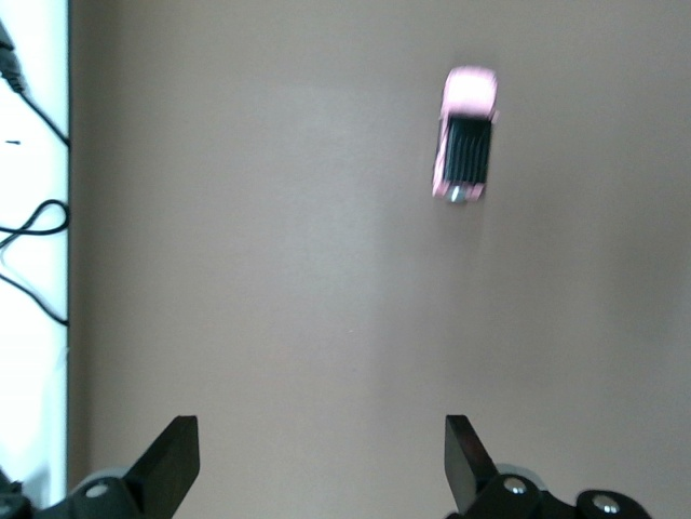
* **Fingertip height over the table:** 31.5cm
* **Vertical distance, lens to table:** 47.1cm
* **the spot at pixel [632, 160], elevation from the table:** 0.0cm
